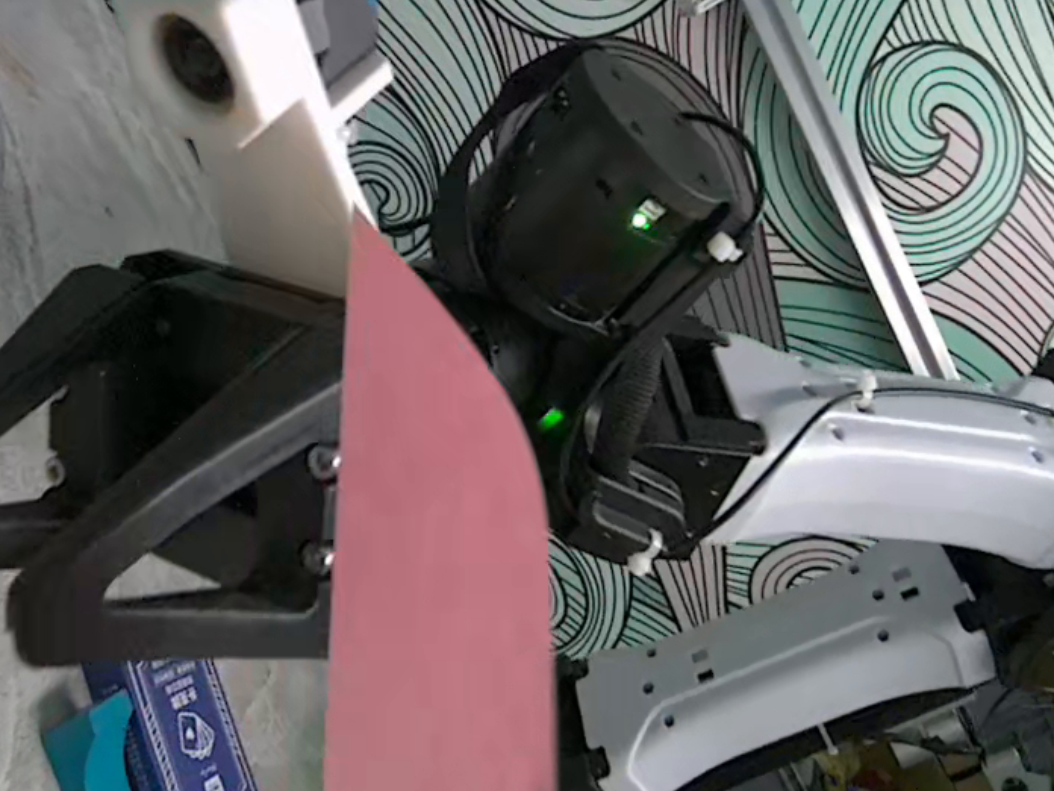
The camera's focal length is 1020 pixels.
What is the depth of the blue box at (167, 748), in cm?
46.2
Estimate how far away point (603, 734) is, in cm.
50.8
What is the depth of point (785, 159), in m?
0.771
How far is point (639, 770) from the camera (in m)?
0.503
